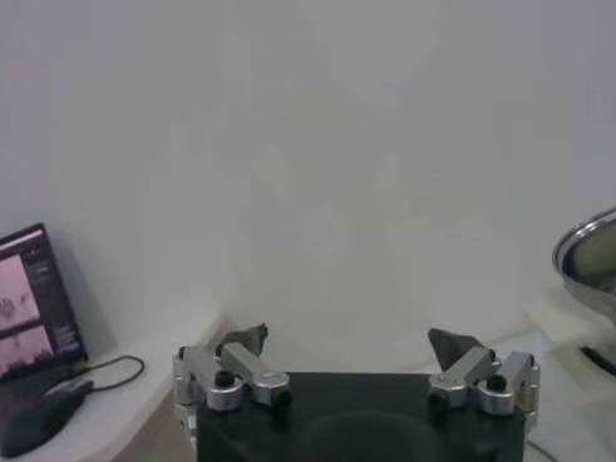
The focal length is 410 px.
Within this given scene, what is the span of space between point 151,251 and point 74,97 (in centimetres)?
28.7

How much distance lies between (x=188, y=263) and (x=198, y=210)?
9.6 cm

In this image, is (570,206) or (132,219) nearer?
(570,206)

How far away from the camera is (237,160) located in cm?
68.7

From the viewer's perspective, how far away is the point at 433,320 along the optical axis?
2.231ft

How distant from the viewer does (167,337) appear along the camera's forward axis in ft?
2.34

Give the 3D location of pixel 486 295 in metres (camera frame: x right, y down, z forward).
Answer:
(0.293, 0.106, 0.658)

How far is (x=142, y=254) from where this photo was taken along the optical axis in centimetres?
74.5

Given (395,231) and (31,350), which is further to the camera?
(31,350)

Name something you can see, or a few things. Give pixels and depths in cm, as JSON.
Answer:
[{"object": "laptop screen", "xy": [3, 314], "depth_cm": 77.2}]

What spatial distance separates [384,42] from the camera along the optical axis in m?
0.61

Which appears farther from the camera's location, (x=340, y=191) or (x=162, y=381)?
(x=340, y=191)

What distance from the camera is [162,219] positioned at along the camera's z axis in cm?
72.8

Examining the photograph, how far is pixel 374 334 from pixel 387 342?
25 millimetres

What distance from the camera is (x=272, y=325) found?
28.68 inches

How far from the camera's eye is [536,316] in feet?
1.15

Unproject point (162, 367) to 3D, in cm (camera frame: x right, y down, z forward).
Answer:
(-20.0, 18.8, 58.2)

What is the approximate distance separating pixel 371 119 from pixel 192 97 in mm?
293
